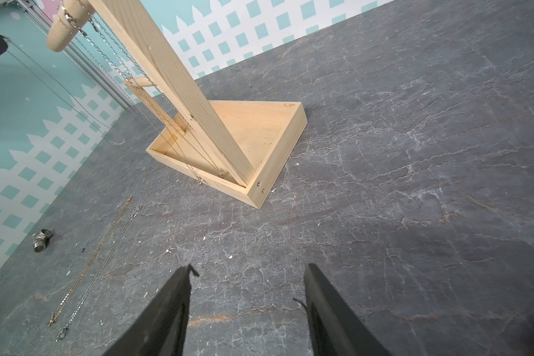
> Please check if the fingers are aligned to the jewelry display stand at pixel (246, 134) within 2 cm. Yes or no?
No
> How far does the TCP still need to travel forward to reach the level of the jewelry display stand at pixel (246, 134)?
Approximately 29.7 cm
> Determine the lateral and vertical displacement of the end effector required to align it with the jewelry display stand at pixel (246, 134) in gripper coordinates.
Left: 0.4 cm / down: 3.0 cm
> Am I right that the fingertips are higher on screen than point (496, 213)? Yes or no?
No
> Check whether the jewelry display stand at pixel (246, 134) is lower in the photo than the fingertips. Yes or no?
No
